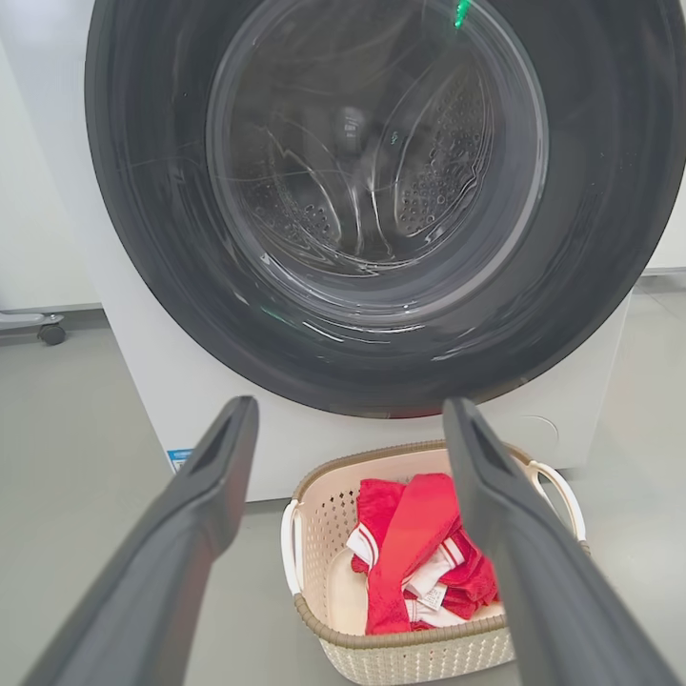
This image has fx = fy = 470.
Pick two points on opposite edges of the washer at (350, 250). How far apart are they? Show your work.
Physical span ≈ 51.1 cm
Edges: (83, 250), (652, 250)
Apparent span = 652 - 83 = 569 px
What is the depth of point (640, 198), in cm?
36.2
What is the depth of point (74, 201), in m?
0.43
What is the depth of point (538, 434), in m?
0.62
